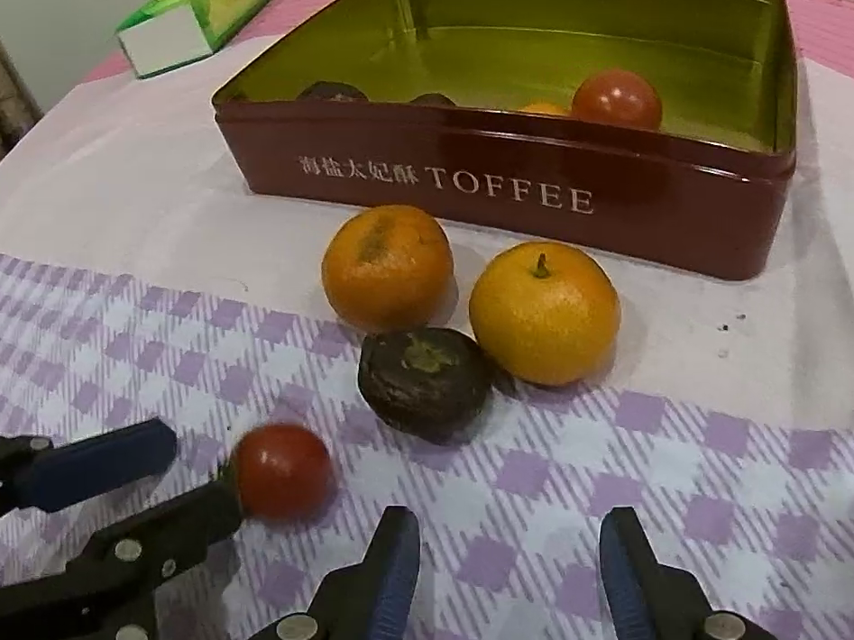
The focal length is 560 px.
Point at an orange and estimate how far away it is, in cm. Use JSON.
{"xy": [544, 306], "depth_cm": 14.2}
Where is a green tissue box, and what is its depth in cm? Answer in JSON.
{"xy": [197, 13], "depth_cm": 33.5}
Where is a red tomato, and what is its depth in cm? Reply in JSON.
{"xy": [283, 465], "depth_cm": 13.4}
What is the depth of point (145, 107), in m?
0.333
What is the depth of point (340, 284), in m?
0.161
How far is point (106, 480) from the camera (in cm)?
13.8
